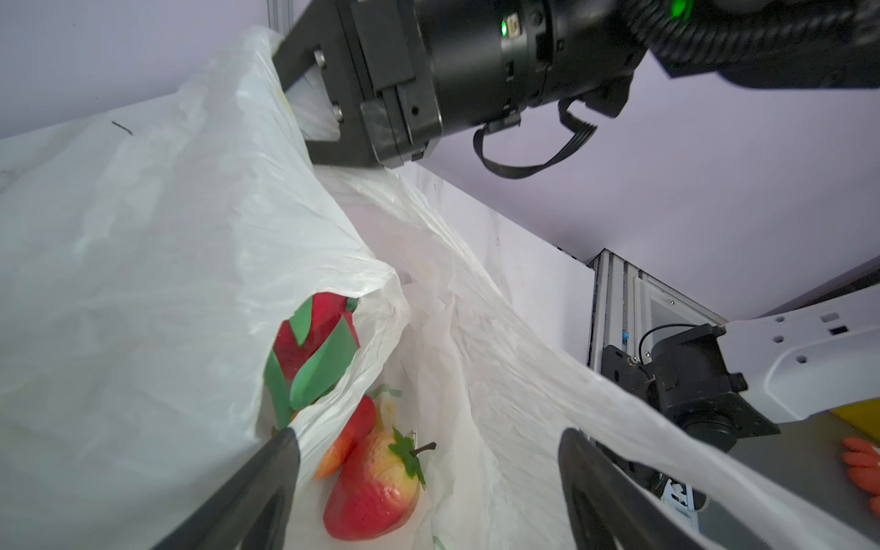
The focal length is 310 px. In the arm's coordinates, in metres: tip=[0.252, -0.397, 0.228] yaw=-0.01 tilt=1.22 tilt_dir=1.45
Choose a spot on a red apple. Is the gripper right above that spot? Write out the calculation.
Red apple: pixel (376, 491)
Where the gripper would land: (364, 517)
Offset right in the picture ≈ 0.005 m
Offset up in the picture ≈ 0.013 m
Picture right, in the arm's axes = (cos(yaw), sin(yaw)) = (cos(-0.01), sin(-0.01)) = (1.000, -0.010)
Picture up, in the arm's axes = (-sin(yaw), cos(yaw)) = (0.010, 1.000)
Move = offset right * picture right + offset up * picture up = 0.005 * (1.000, -0.010) + 0.013 * (0.010, 1.000) = (0.005, 0.013) m
Target = tip + move = (0.252, -0.397) + (0.005, 0.013) = (0.257, -0.384) m
Length of the move = sqrt(0.005^2 + 0.013^2) = 0.014 m
Lined up (within 0.02 m)? 0.014 < 0.02, so yes
